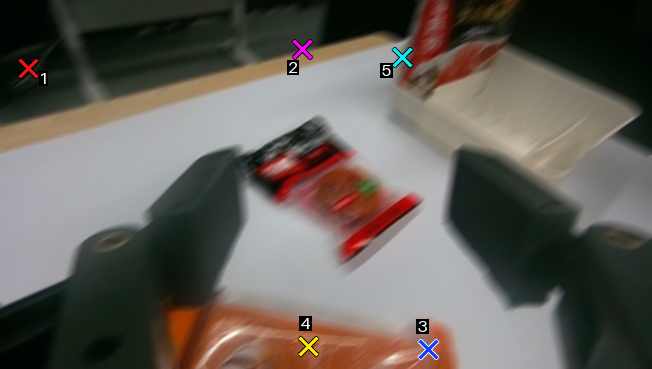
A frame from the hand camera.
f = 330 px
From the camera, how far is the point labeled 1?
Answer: 153.1 cm
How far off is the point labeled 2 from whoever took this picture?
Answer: 209.0 cm
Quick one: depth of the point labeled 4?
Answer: 21.5 cm
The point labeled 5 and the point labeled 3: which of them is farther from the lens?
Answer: the point labeled 5
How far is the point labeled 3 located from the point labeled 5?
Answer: 32.4 cm
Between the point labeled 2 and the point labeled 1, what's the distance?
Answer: 138.1 cm
